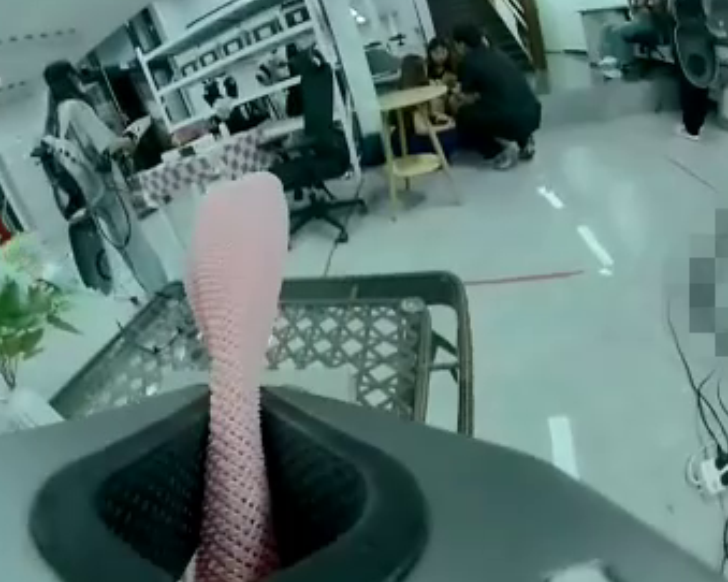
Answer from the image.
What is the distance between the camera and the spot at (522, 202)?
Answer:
Approximately 2.01 metres.
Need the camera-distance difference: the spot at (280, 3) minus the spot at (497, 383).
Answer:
Approximately 1.08 metres.
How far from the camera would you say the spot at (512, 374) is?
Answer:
Approximately 1.16 metres.
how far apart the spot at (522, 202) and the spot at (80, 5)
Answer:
Approximately 4.74 metres.
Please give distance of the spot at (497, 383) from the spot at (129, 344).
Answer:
Approximately 1.10 metres.
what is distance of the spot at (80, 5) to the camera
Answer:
Approximately 1.76 metres.
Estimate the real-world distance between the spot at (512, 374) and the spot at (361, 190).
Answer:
Approximately 1.93 metres.
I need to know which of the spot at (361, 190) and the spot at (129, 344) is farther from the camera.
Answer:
The spot at (361, 190).
